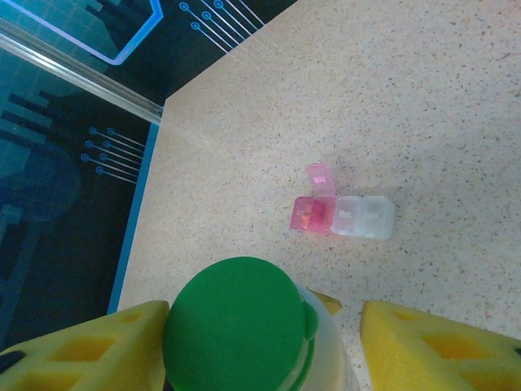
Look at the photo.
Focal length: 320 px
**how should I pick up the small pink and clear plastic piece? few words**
Gently, by its sides, keeping it level

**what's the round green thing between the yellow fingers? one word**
Cap

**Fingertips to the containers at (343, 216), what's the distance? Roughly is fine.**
Something like 248 millimetres.

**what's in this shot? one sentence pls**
A bottle with a green cap sits between two yellow gripper fingers, above a speckled surface holding a small pink and clear plastic case with a flap open.

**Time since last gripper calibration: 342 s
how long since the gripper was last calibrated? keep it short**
342 seconds

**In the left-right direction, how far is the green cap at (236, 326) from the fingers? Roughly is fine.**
About 8 millimetres left, I think.

